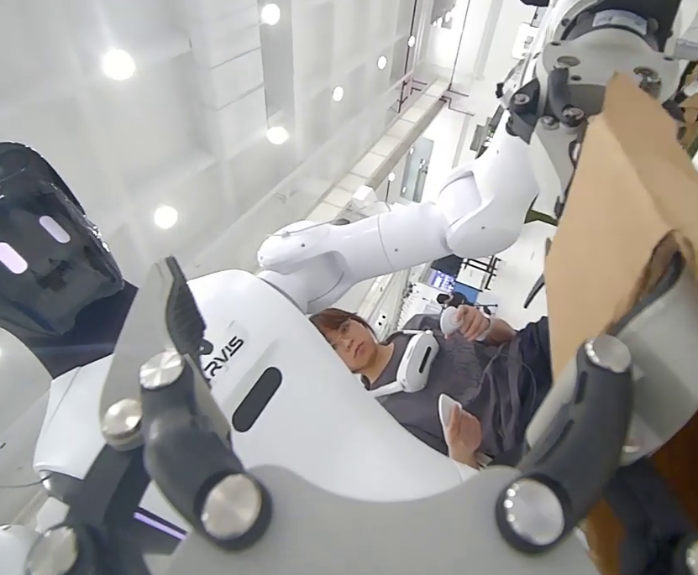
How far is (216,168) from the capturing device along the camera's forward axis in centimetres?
511.0

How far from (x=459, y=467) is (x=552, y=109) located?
466 millimetres

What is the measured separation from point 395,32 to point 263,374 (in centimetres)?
767.4

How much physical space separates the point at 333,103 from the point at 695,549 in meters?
6.863

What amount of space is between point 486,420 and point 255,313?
0.720 metres

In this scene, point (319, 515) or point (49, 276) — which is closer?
point (319, 515)

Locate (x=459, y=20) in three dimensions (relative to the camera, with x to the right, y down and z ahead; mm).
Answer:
(1907, -4813, 6364)

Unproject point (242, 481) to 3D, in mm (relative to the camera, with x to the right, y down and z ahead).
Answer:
(-16, 28, 64)

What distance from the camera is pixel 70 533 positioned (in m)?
0.070

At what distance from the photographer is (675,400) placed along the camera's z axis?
0.234 feet

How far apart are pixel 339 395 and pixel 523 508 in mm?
427

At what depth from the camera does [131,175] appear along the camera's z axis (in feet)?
14.454

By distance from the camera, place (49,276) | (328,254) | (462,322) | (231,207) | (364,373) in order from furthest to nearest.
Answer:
(231,207)
(364,373)
(462,322)
(328,254)
(49,276)

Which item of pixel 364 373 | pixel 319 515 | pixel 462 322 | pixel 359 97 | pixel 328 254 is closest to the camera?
pixel 319 515

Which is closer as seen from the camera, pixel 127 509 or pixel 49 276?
pixel 127 509

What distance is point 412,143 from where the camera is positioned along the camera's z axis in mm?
6572

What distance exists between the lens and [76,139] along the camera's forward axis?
3.773 m

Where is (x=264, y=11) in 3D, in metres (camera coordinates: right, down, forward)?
(-1.109, -3.421, 4.608)

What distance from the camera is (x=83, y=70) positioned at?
3.536m

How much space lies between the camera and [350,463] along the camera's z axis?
0.453 m

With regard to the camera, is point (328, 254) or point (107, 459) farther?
point (328, 254)

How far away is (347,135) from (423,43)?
8.193 ft

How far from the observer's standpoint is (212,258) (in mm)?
5541
